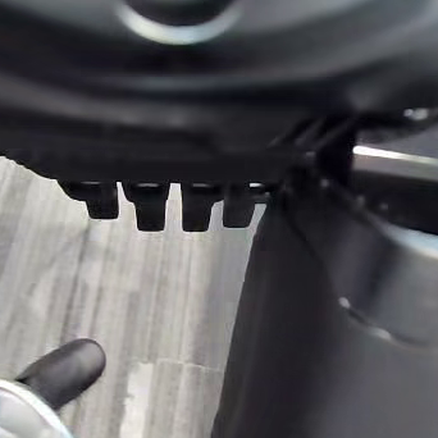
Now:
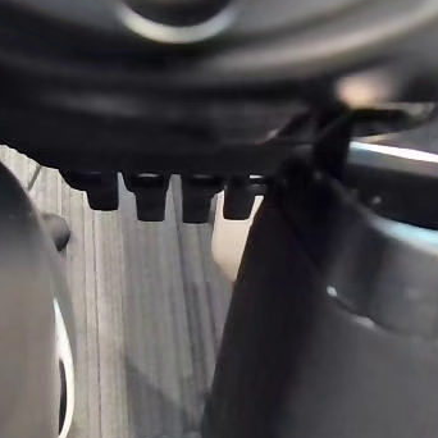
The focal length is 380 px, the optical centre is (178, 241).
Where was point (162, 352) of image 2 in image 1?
[224, 298]
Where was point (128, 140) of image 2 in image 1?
on the gripper
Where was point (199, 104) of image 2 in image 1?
on the gripper
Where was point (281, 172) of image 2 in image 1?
on the gripper
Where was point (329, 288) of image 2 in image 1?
moved
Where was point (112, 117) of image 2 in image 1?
on the gripper
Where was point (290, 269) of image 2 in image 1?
on the gripper
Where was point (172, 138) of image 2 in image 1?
on the gripper
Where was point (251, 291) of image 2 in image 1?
on the gripper
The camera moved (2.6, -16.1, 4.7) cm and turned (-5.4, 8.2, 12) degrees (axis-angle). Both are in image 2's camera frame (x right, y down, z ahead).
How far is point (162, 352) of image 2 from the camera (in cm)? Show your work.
Match in image 1: (224, 298)
Lens distortion: small
With the camera's turn undone = (224, 298) rotated by (5.4, -8.2, -12) degrees = (177, 257)
Disparity in y = 257 − 352 = -95 px
Pixels from centre = 257 − 241 = 16 px
Depth = (focal length × move down − pixels from centre × move ahead) / disparity = (380 × (-16.1) − 16 × 4.7) / (-95) = (-6118 − 75.2) / (-95) = -6193.2 / (-95) = 65.2 cm
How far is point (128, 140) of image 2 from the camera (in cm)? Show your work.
Match in image 1: it moves with the camera, so can't triangulate
Depth by eye ≈ 6.2 cm
